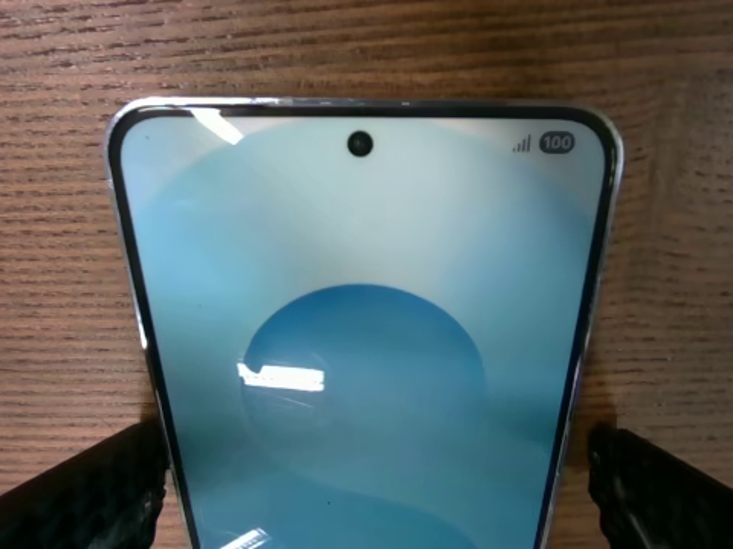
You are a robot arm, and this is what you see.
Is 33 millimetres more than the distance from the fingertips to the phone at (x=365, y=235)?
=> no
